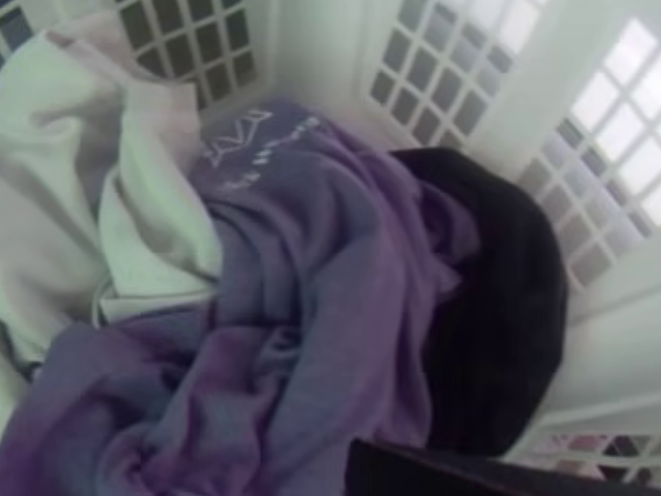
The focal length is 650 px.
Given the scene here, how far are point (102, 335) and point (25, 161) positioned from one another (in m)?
0.112

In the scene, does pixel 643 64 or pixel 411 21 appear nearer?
pixel 643 64

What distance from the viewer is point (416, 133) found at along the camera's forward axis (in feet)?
1.437

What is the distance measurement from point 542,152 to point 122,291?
243 millimetres

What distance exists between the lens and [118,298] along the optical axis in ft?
0.875

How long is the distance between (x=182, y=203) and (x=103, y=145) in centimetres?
6.8

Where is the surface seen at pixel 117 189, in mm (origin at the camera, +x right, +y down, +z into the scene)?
(-102, -29, 298)

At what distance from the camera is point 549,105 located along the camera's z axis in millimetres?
337

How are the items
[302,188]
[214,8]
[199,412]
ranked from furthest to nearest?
[214,8] > [302,188] > [199,412]

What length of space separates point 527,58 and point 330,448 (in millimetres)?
227

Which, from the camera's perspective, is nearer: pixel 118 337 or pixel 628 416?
pixel 118 337

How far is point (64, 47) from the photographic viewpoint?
0.303 meters

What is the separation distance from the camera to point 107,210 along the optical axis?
290 millimetres

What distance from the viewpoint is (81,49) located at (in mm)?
309

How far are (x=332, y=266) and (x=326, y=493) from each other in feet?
0.298

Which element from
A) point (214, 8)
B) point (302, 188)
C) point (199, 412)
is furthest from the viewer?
point (214, 8)

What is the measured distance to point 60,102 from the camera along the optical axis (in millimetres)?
302

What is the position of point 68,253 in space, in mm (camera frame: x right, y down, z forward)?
(-124, 2, 289)

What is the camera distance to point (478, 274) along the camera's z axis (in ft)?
1.110

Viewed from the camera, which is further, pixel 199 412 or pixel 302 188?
pixel 302 188

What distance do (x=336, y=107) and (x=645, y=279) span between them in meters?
0.248

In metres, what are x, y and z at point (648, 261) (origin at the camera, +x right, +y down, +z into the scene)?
(0.175, 0.004, 0.320)

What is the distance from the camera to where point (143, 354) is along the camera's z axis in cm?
25.2
